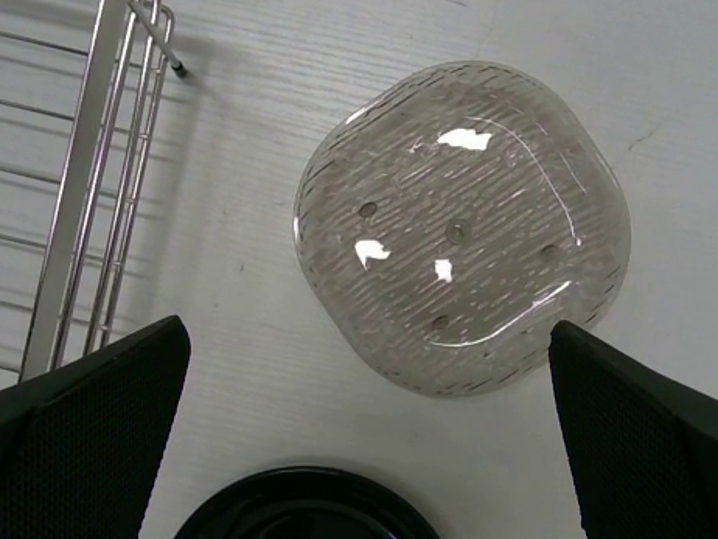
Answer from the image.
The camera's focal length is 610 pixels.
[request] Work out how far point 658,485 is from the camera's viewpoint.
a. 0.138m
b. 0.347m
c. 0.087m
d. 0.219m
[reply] c
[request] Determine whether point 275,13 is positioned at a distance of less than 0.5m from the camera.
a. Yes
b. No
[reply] a
